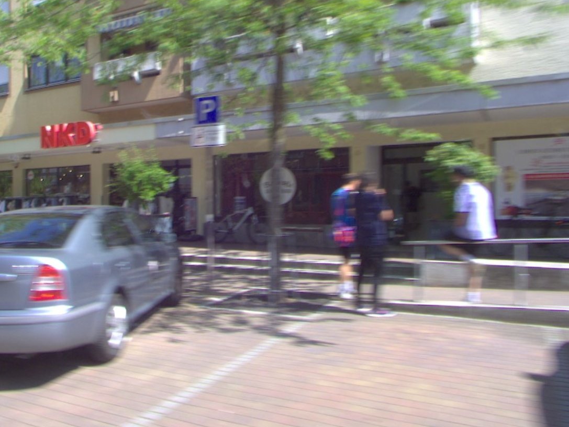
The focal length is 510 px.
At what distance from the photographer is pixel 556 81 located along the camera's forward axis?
931 centimetres

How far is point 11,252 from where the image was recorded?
393 centimetres

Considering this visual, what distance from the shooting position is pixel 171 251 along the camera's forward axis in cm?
671

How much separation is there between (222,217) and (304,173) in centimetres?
788

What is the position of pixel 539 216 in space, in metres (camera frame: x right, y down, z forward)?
(4.95, 0.05, 11.15)

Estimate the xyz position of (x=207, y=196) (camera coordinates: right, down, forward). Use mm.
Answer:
(-2216, -449, 14405)

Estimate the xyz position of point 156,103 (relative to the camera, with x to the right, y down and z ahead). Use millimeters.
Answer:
(-3794, -3130, 14742)

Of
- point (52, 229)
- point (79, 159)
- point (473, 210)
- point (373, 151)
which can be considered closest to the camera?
point (52, 229)

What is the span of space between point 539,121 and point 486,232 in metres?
5.85

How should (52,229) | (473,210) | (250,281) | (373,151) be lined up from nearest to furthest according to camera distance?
(52,229), (473,210), (250,281), (373,151)

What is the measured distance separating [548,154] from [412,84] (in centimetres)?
305

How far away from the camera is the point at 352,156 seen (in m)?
12.8

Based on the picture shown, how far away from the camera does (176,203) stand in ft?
53.7

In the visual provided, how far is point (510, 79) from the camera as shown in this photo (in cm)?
948

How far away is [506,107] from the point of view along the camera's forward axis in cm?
960

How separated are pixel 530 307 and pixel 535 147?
545 cm

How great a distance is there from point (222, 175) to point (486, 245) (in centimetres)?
916

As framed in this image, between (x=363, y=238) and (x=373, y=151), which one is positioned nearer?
(x=363, y=238)

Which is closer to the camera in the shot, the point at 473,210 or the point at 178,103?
the point at 473,210

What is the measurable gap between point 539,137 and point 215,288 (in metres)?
7.41

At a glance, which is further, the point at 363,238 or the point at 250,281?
the point at 250,281

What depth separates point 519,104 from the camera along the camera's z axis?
9.53 meters

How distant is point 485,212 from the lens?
6.62 meters
